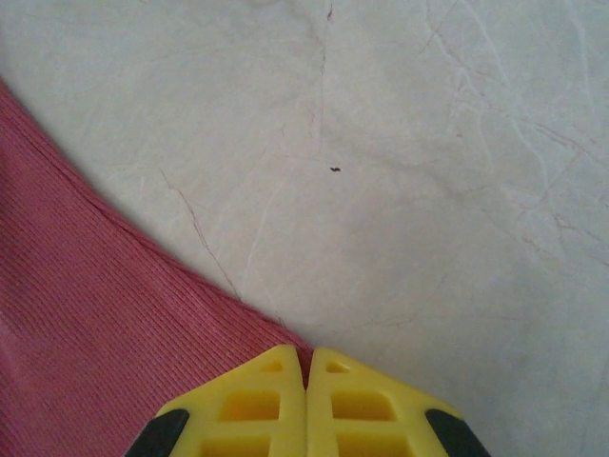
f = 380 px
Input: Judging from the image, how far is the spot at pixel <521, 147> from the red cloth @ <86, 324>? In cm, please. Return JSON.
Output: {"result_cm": 13}
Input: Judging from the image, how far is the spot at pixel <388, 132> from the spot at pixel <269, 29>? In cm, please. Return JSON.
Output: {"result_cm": 4}
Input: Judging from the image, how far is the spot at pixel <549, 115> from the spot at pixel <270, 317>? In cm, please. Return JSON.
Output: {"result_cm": 8}
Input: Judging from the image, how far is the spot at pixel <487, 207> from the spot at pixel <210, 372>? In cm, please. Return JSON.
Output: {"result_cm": 8}
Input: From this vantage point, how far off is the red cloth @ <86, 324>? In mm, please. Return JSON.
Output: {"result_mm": 111}
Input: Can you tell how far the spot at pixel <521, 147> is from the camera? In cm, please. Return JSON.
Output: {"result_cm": 9}
